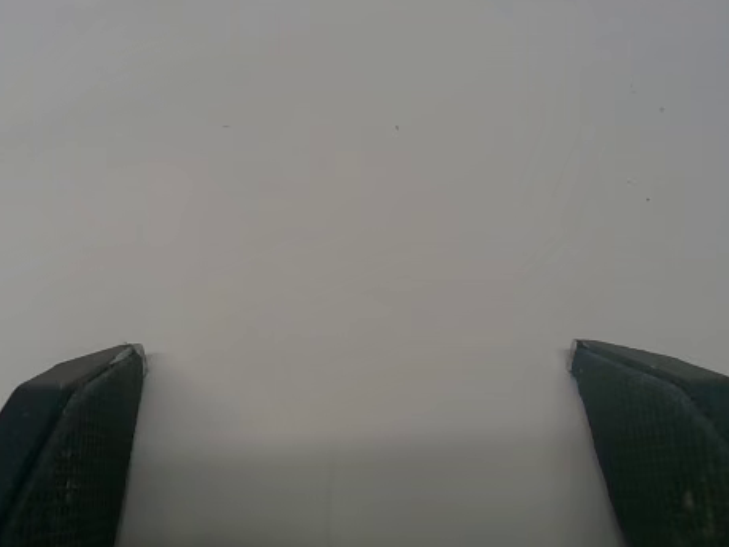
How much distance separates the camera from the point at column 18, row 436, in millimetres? 63 millimetres
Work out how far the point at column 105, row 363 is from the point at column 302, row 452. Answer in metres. 0.032 metres
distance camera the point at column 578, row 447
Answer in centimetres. 9.7 centimetres
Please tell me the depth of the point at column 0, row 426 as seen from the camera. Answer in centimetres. 6.4 centimetres
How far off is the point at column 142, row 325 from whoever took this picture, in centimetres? 10.4 centimetres
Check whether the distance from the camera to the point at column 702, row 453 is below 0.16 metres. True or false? true
